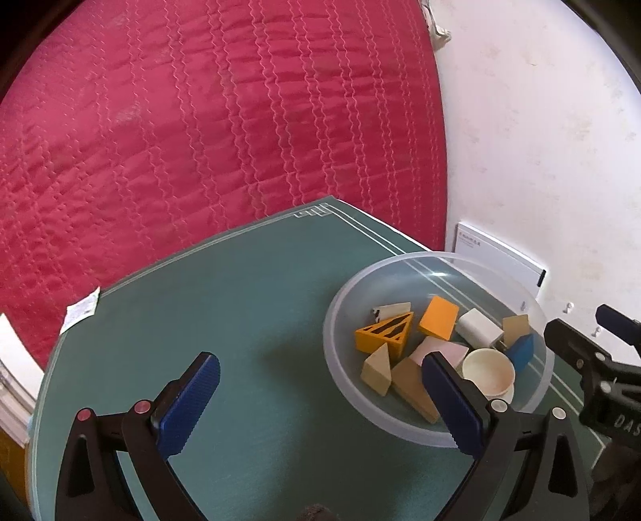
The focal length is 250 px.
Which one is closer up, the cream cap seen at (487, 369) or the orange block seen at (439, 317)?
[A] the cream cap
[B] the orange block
A
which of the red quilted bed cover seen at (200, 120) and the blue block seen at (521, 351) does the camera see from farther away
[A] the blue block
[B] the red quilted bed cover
B
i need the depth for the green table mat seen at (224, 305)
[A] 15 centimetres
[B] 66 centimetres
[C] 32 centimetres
C
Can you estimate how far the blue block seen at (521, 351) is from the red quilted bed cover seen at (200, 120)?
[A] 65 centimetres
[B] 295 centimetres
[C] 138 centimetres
A
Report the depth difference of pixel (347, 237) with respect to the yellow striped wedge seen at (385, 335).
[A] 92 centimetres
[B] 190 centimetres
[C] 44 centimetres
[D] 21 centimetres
D
